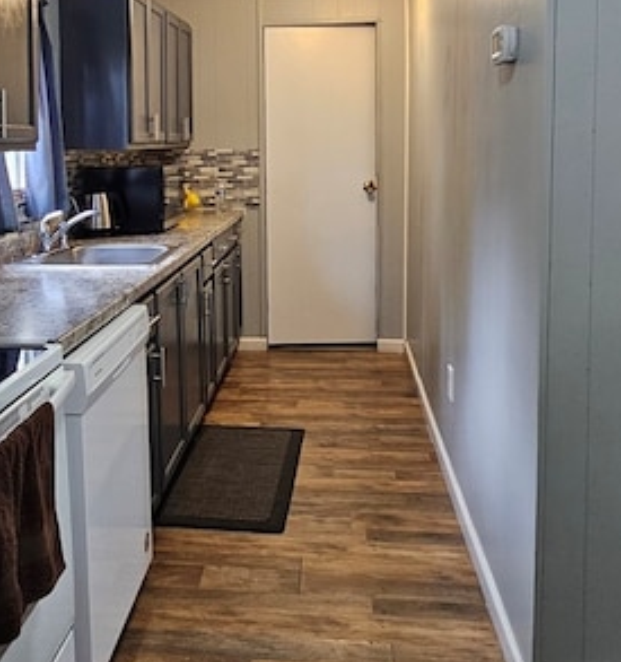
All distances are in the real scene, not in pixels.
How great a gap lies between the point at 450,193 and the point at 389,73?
8.84 feet

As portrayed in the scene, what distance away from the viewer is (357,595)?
312cm

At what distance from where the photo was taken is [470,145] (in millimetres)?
3457

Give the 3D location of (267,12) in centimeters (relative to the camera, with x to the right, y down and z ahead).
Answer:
(-27, -192, 652)

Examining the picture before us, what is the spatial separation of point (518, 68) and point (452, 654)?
4.82ft

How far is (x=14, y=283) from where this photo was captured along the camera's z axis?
3172mm

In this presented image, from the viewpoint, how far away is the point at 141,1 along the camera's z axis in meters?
4.90

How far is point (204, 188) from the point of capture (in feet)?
22.0

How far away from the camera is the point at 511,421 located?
2712 mm

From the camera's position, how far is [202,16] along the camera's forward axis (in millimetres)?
6570

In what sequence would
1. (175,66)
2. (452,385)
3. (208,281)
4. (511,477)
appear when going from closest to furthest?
1. (511,477)
2. (452,385)
3. (208,281)
4. (175,66)

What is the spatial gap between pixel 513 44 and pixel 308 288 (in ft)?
14.0

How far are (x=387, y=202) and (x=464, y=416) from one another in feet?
10.4

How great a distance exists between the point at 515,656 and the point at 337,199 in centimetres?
443

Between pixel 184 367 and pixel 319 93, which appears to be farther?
pixel 319 93

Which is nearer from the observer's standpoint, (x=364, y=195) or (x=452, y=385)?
(x=452, y=385)

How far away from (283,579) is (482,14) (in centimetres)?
178

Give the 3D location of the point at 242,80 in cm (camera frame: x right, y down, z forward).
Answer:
(-42, -153, 658)

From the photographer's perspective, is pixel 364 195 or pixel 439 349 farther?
pixel 364 195

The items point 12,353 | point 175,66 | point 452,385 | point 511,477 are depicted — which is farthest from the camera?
point 175,66

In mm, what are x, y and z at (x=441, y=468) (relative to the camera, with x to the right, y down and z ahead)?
(521, 556, 4289)

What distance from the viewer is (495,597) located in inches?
115

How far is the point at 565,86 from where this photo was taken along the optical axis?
2.26 m
